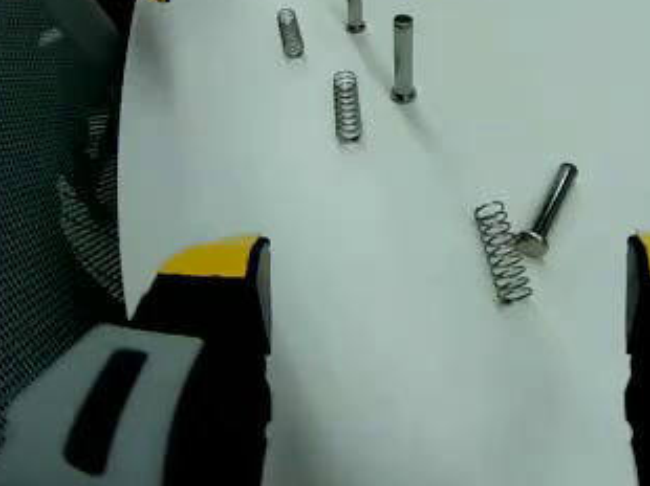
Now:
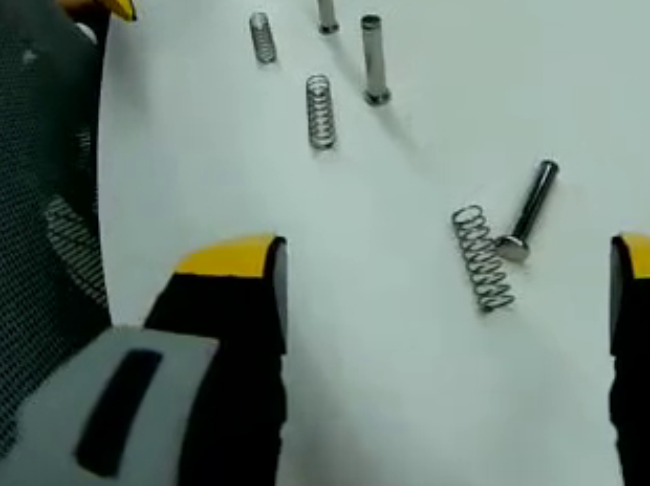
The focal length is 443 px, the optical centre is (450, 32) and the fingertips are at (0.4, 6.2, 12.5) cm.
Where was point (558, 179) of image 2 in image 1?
[577, 181]
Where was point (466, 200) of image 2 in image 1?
[489, 196]
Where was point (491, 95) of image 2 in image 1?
[513, 99]
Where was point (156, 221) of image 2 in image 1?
[177, 209]
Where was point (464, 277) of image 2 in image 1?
[484, 270]
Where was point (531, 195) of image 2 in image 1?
[551, 195]
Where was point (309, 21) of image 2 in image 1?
[336, 20]
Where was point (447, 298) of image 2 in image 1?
[464, 292]
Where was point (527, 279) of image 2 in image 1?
[545, 275]
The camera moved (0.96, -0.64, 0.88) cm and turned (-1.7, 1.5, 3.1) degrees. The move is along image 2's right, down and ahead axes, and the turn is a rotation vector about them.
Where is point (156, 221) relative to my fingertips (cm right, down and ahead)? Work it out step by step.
In image 1: (177, 209)
Lens distortion: too large to triangulate
Estimated depth: about 18.2 cm
Right of the camera: about -15.7 cm
Down from the camera: about 10.0 cm
From the fingertips = (right, down, depth) - fingertips = (-15.7, 10.0, 18.2) - (0.4, 6.2, 12.5) = (-16.1, 3.8, 5.7) cm
Between the fingers? no
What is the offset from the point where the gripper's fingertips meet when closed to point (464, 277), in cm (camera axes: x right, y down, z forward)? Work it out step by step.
In image 1: (484, 270)
Lens distortion: too large to triangulate
Estimated depth: about 17.6 cm
Right of the camera: about 0.6 cm
Down from the camera: about 10.9 cm
From the fingertips = (right, down, depth) - fingertips = (0.6, 10.9, 17.6) - (0.4, 6.2, 12.5) = (0.2, 4.7, 5.1) cm
Between the fingers? no
